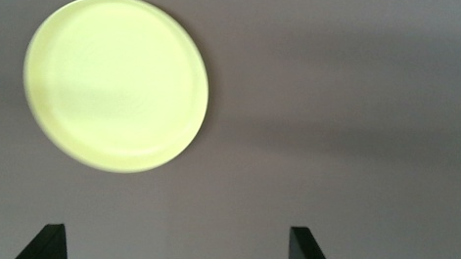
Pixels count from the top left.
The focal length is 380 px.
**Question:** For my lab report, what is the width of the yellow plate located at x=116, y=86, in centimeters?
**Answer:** Just about 18.9 centimeters.

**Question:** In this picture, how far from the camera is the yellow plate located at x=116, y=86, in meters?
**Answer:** Looks like 0.393 meters.

